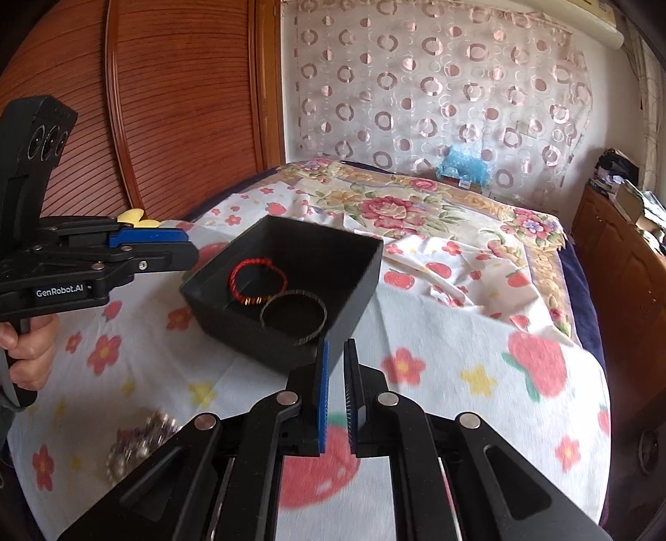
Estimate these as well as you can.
[request] depth from camera for the spot at (x=257, y=352)
Measure in mm. Return JSON.
[reply] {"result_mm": 180}
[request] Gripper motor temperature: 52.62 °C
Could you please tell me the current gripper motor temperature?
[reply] The gripper motor temperature is 52.62 °C.
[request] Estimate depth: the spot at (x=429, y=346). Measure in mm. Return JSON.
[reply] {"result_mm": 206}
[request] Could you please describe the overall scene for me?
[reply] A black open box with two bracelets in it sits on a white cloth printed with strawberries, flowers and stars. One gripper reaches in from the bottom of the view, and another, held by a hand, is at the left. Behind them are a patterned curtain, reddish-brown wooden panels and a wooden cabinet with items on top.
[request] Am I right that the black open box @ (x=251, y=334) is closer to the camera than the spot at (x=134, y=262), or not? Return JSON.
[reply] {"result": false}
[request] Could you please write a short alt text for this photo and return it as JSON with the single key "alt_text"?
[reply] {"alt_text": "Two grippers near an open black box holding a red bracelet and a silver-coloured one, on a fruit-and-flower patterned cloth in a bedroom."}
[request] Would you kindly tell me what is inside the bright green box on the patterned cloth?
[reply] The box is actually black; it holds two bracelets.
[request] Please report the distance between the lens and the spot at (x=502, y=117). Measure in mm. Return JSON.
[reply] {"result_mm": 1292}
